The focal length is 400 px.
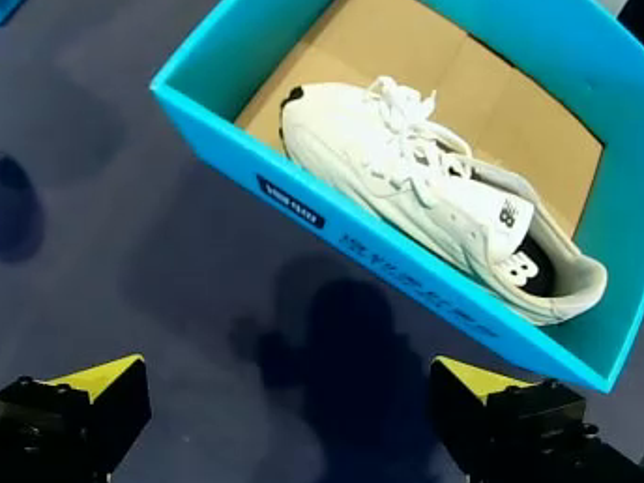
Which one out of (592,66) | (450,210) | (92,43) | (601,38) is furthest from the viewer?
(92,43)

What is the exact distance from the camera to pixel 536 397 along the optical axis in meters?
0.081

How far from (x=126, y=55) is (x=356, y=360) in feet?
1.296

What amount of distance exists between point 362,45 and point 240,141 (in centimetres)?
23.1

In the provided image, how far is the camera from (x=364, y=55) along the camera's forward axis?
36.7cm

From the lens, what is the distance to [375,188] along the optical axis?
0.275 m

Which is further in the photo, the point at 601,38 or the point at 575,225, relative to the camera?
the point at 575,225

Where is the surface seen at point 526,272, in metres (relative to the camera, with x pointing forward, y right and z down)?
(0.308, 0.178, 0.028)

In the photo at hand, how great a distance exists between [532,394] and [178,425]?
0.329m

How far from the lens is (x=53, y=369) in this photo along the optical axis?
317mm

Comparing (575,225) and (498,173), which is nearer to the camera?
(498,173)

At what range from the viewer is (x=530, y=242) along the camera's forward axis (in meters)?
0.309

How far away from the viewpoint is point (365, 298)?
34.5cm

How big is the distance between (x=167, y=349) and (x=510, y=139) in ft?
1.296

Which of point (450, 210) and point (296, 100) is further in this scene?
point (296, 100)

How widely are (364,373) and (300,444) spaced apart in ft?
0.291

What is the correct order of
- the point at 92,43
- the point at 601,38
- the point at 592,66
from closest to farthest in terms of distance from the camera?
the point at 601,38
the point at 592,66
the point at 92,43

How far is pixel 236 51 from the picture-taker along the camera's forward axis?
0.270 metres

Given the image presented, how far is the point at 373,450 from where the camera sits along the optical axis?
0.330m

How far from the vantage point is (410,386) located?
339mm

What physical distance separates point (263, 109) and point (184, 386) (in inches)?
10.59

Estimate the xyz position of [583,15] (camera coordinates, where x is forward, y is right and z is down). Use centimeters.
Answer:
(26.4, 25.2, -20.4)

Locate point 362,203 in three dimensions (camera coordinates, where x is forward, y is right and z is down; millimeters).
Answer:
(286, 30, -28)
